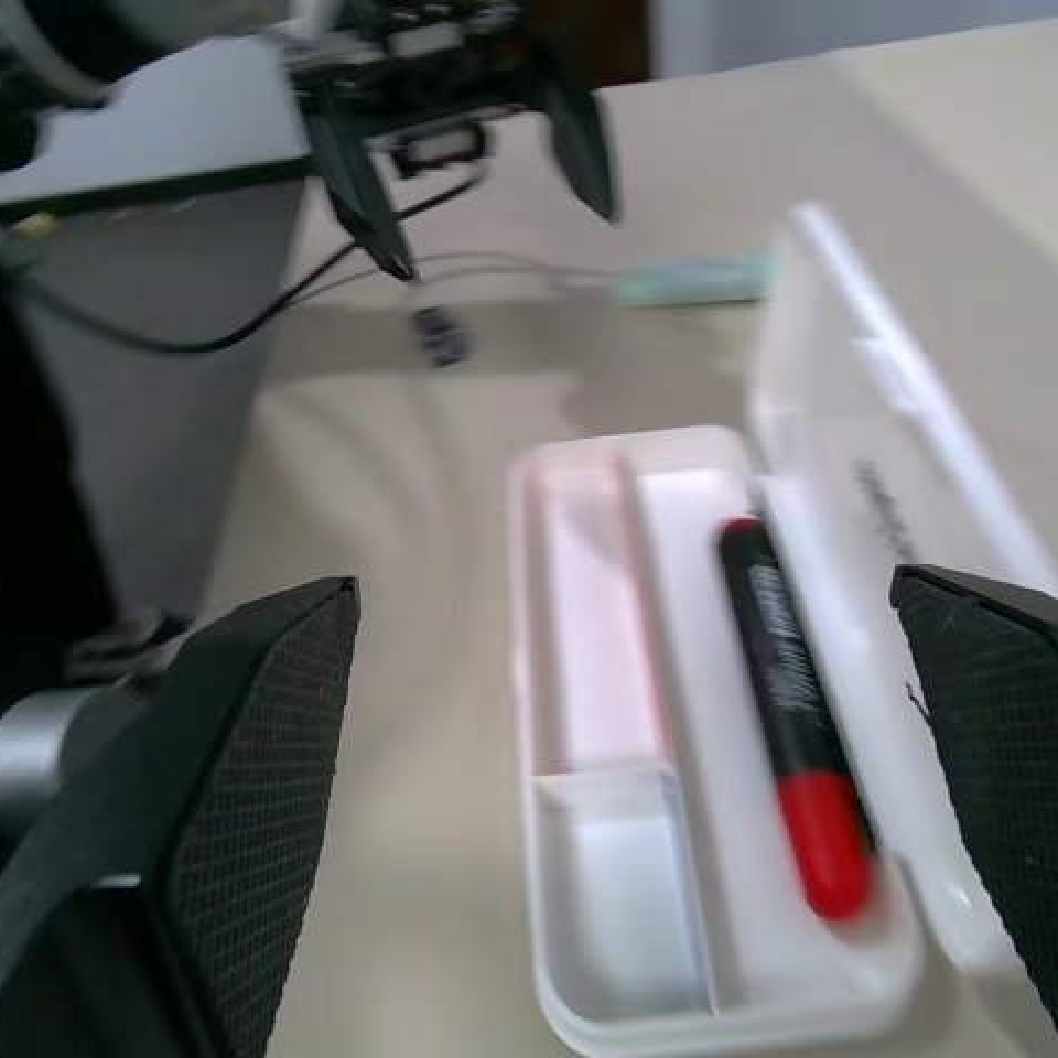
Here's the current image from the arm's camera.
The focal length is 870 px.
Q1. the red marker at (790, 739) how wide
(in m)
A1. About 0.018m, judging by the image.

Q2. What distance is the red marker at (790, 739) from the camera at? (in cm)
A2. Somewhere near 22.2cm.

